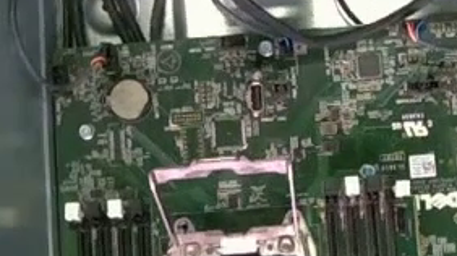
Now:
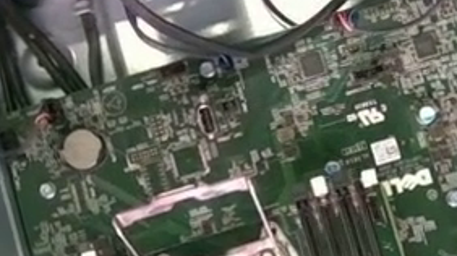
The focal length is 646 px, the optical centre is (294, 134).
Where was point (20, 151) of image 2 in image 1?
[68, 88]
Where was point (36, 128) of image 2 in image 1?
[89, 69]
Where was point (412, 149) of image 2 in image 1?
[448, 170]
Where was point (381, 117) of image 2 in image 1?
[425, 132]
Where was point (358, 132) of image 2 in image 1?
[400, 141]
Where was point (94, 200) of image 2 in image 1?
[129, 151]
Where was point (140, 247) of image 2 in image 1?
[166, 206]
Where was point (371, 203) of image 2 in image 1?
[399, 213]
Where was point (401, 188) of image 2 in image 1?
[429, 205]
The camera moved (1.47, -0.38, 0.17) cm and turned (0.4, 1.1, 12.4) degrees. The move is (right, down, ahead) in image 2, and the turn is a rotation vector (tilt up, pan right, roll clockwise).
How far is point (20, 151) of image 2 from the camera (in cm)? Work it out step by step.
Match in image 1: (68, 88)
Lens distortion: small
With the camera's turn undone = (68, 88) rotated by (-0.4, -1.1, -12.4) degrees = (50, 143)
Parallax in x = 50 − 20 = 30 px
Pixels from centre = 50 − 294 = -244 px
Depth = (focal length × move right − pixels from centre × move ahead) / parallax = (646 × 1.47 − (-244) × 0.17) / 30 = (949.62 − (-41.48)) / 30 = 991.1 / 30 = 33.0 cm
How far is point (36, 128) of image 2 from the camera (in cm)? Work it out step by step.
Match in image 1: (89, 69)
Lens distortion: small
With the camera's turn undone = (89, 69) rotated by (-0.4, -1.1, -12.4) degrees = (67, 120)
Parallax in x = 67 − 36 = 31 px
Pixels from centre = 67 − 294 = -227 px
Depth = (focal length × move right − pixels from centre × move ahead) / parallax = (646 × 1.47 − (-227) × 0.17) / 31 = (949.62 − (-38.59)) / 31 = 988.21 / 31 = 31.9 cm
